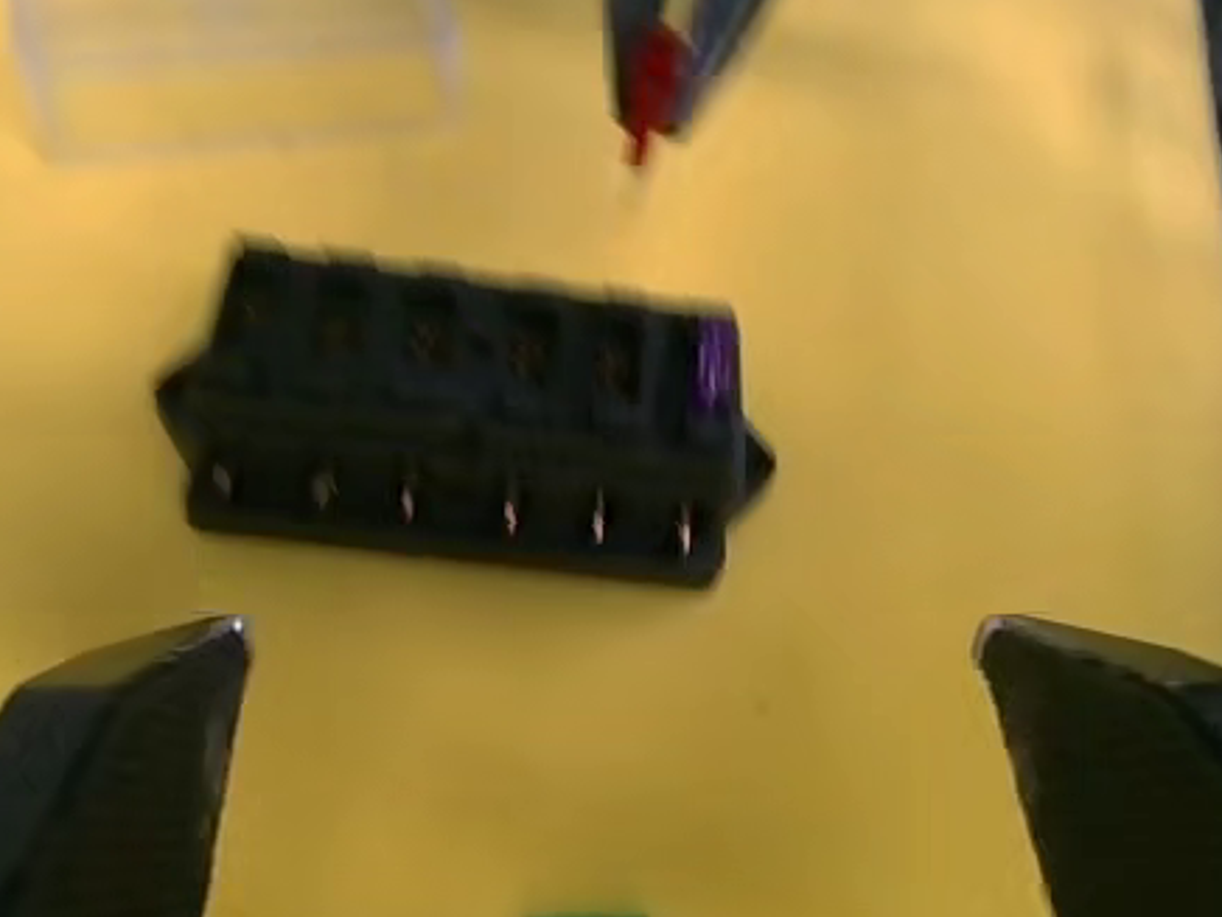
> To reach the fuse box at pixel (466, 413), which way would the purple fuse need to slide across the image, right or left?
Left.
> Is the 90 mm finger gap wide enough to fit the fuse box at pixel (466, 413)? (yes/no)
Yes.
